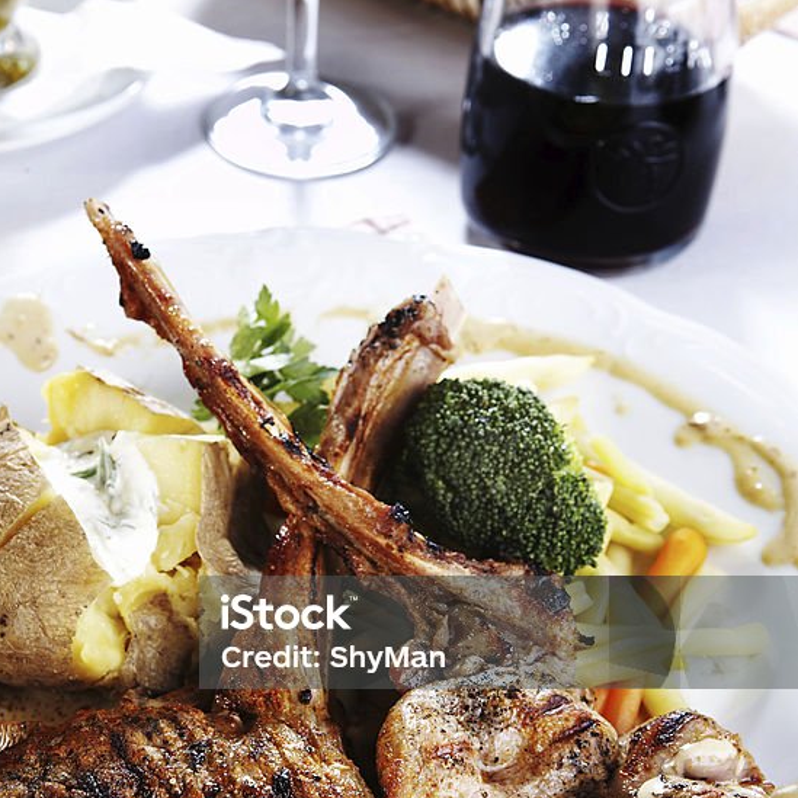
Query: How wide is the parsley garnish at (281, 367) where the fingers would close on it (inches)?
Result: 1.6
Query: what's the real distance the baked potato at (73, 539) to the broccoli floret at (496, 477)
I need it in inches.
Result: 4.4
Query: Any idea how wide the broccoli floret is (inches)?
Result: 2.3
